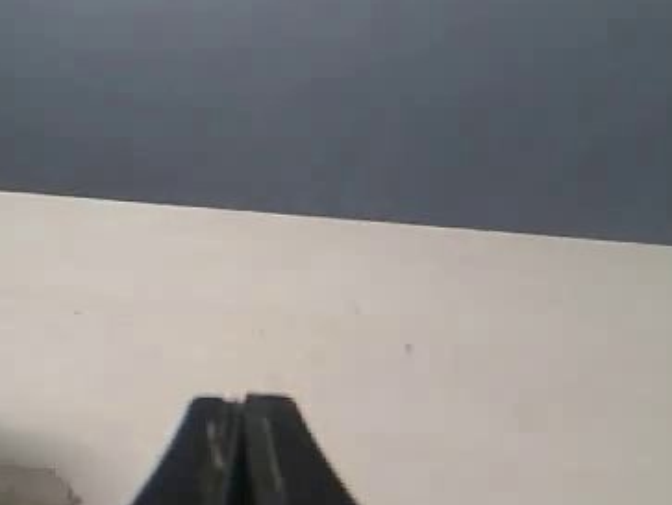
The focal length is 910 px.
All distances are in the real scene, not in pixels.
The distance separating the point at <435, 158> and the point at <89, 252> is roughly 386 millimetres.
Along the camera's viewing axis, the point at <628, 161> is 884 millimetres out.
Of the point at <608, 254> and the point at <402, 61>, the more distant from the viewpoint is the point at <402, 61>.
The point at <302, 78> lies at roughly 886 millimetres from the camera.
